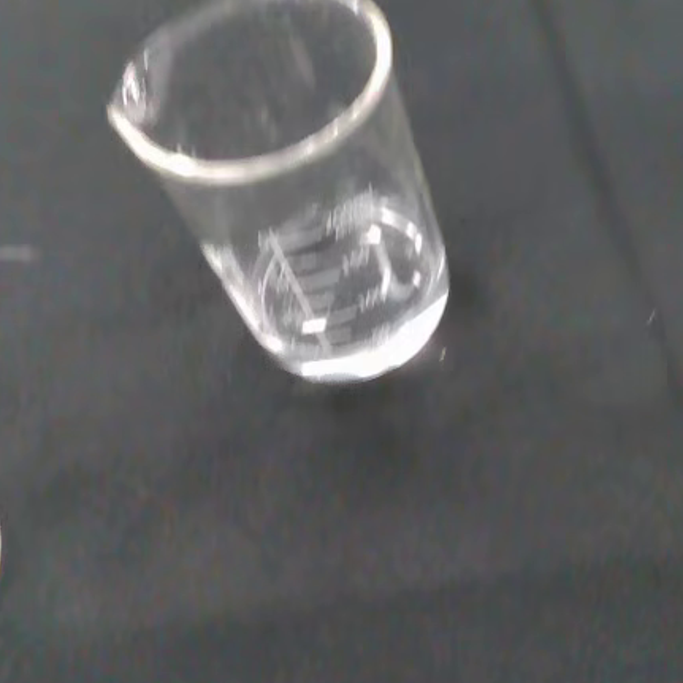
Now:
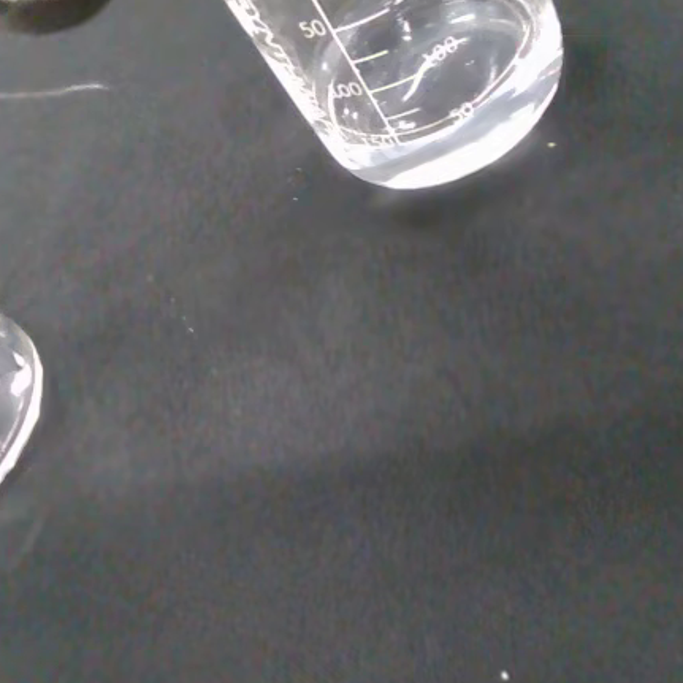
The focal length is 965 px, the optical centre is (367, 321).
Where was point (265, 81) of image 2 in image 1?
[196, 271]
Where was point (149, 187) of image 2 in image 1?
[91, 357]
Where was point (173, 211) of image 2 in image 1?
[117, 381]
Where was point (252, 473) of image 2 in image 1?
[209, 620]
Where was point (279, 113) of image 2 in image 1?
[212, 301]
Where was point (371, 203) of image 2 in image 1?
[297, 390]
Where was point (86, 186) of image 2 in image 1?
[27, 350]
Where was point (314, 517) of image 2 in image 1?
[266, 658]
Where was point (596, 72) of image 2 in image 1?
[474, 299]
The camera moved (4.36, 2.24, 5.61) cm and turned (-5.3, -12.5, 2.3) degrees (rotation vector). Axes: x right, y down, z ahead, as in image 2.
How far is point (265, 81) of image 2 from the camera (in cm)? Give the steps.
In image 1: (196, 271)
Lens distortion: small
Corrected for the turn = (196, 271) rotated by (5.3, 12.5, -2.3) degrees = (404, 185)
Disparity in x = 404 − 265 = 139 px
Pixels from centre = 404 − 367 = 37 px
Depth = (focal length × move right − pixels from centre × move ahead) ÷ disparity = (965 × 4.36 − 37 × 5.61) ÷ 139 = (4207.4 − 207.57) ÷ 139 = 3999.83 ÷ 139 = 28.8 cm
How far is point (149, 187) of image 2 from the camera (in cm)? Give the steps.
In image 1: (91, 357)
Lens distortion: small
Corrected for the turn = (91, 357) rotated by (5.3, 12.5, -2.3) degrees = (308, 274)
Disparity in x = 308 − 149 = 159 px
Pixels from centre = 308 − 367 = -59 px
Depth = (focal length × move right − pixels from centre × move ahead) ÷ disparity = (965 × 4.36 − (-59) × 5.61) ÷ 159 = (4207.4 − (-330.99)) ÷ 159 = 4538.39 ÷ 159 = 28.5 cm
